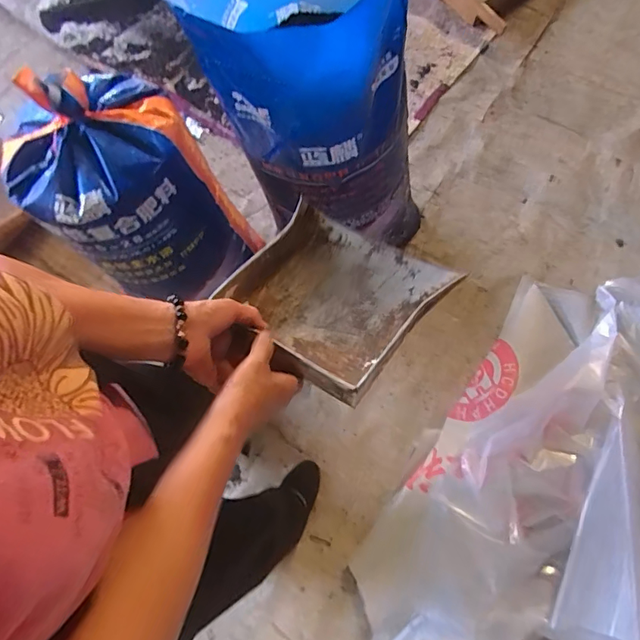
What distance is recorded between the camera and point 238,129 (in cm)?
79.7

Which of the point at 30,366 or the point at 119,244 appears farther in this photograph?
the point at 119,244

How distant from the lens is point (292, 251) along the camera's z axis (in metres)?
0.643

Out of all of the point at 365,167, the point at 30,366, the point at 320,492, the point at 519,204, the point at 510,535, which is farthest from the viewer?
the point at 519,204

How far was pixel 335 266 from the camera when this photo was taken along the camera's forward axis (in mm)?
649

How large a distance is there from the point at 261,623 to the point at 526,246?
3.745 feet

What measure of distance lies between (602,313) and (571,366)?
0.615 feet

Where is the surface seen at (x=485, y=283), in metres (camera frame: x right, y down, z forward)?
(0.473, -0.106, 1.290)

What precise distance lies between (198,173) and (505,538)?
0.980m

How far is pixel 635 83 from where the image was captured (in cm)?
134.0

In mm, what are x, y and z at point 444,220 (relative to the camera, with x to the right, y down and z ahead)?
(372, -300, 1343)

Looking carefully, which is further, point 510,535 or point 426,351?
point 426,351

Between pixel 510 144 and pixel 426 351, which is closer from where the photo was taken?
pixel 426 351

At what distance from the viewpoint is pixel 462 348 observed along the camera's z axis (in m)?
1.238

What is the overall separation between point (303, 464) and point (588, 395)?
688 mm

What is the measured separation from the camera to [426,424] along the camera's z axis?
3.919ft

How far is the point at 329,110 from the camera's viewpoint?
2.233ft

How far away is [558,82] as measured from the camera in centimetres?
137.0

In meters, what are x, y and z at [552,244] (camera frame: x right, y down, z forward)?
(0.671, -0.219, 1.271)

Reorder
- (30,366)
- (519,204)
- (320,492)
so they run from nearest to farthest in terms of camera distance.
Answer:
(30,366)
(320,492)
(519,204)

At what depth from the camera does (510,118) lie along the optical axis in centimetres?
137.8

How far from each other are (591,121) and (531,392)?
91.9 cm

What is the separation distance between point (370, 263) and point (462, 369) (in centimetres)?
68.9
